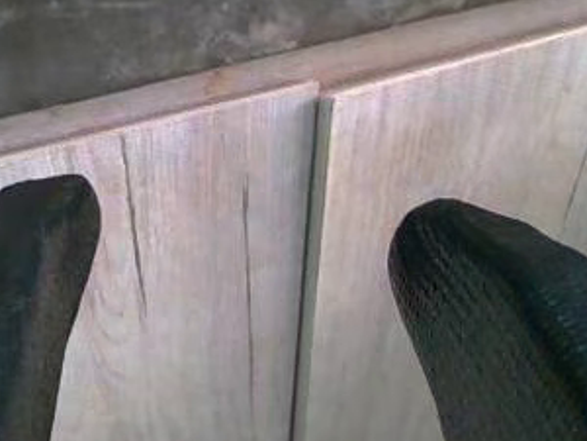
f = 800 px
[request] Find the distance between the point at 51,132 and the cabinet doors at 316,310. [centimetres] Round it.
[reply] approximately 16 cm
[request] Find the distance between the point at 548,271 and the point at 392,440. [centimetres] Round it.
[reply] approximately 43 cm
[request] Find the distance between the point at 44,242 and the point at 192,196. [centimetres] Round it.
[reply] approximately 22 cm
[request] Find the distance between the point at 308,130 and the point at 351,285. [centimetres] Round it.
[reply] approximately 10 cm
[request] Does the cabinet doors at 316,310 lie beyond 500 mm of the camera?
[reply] no
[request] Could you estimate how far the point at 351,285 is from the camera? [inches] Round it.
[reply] approximately 15 in
